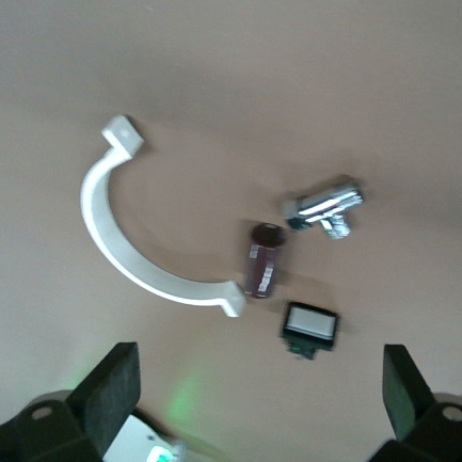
- the white curved clip left/right of gripper: left
- the white curved clip depth from viewpoint: 31 cm
